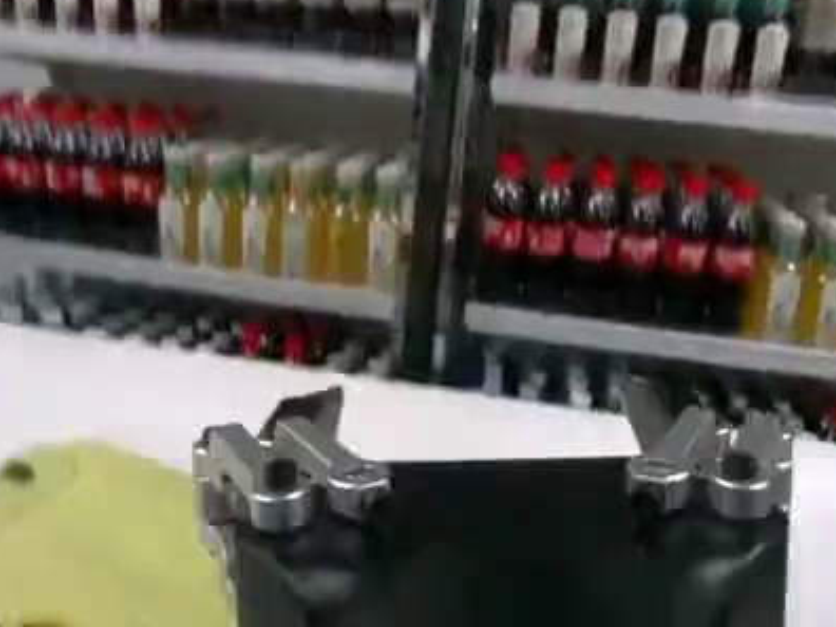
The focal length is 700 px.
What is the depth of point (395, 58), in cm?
113.1
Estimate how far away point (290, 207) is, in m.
1.150
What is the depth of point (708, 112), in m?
1.037
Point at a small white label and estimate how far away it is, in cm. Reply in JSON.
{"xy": [619, 43], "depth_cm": 106.8}
